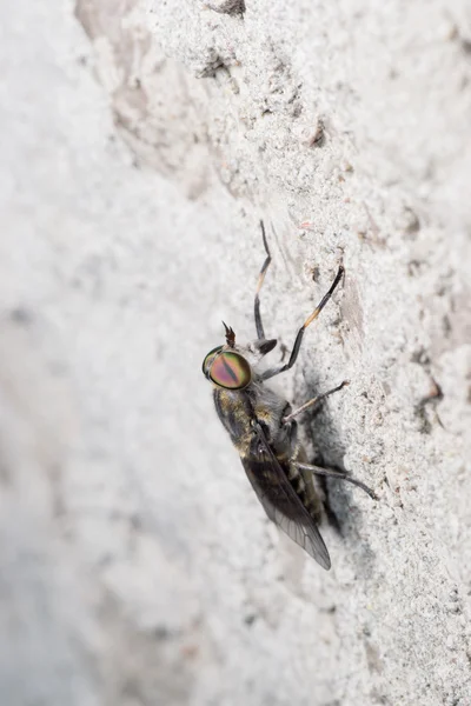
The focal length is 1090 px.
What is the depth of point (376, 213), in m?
0.05
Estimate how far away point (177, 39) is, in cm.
6.2
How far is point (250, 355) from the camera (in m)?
0.07
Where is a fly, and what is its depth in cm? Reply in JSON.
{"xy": [273, 428], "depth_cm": 6.9}
